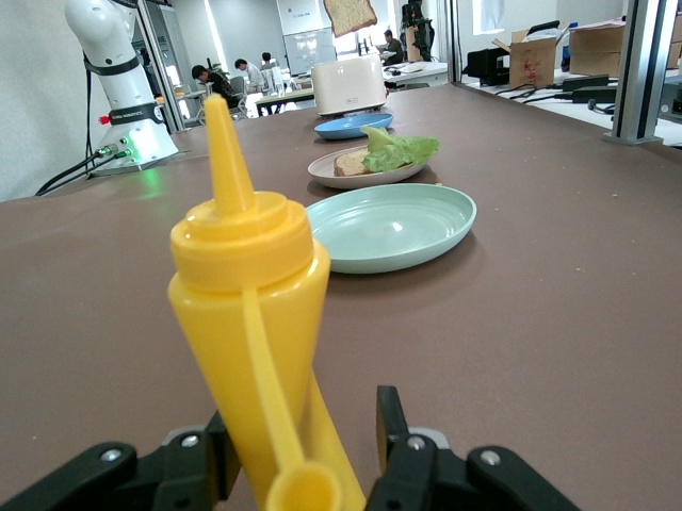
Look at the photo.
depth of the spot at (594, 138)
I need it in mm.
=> 645 mm
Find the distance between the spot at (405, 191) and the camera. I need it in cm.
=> 50.2 cm
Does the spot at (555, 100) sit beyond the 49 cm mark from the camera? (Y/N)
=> Y
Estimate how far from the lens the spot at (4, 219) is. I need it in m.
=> 0.785 m
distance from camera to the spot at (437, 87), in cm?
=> 158.8 cm
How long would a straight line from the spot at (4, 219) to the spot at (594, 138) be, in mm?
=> 1062 mm
